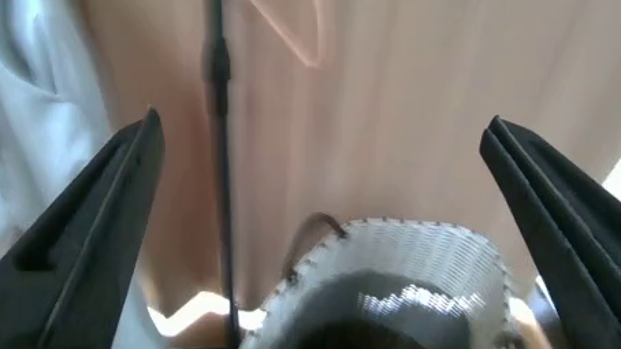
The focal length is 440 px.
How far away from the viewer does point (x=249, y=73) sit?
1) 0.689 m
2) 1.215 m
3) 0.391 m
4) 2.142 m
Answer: 1) 0.689 m
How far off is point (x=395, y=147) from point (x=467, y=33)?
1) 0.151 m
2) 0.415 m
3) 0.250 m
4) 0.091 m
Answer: 3) 0.250 m
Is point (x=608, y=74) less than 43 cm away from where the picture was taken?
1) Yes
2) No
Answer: 2) No
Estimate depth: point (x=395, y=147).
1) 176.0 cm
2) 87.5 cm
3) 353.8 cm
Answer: 2) 87.5 cm
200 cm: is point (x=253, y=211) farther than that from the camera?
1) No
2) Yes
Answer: 1) No
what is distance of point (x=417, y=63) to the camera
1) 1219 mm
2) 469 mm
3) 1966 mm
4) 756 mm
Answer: 4) 756 mm
